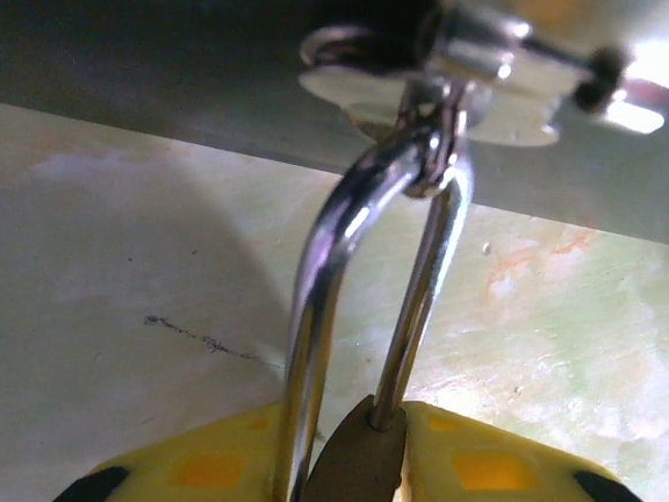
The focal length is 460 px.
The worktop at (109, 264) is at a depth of 8.5 centimeters.
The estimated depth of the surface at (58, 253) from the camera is 8.2 centimeters.
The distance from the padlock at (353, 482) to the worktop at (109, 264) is 5.8 centimeters.
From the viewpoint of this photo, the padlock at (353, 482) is 7.1 centimeters away.
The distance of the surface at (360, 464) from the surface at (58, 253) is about 6.4 centimeters.
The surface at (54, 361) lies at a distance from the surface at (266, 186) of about 5.1 centimeters.
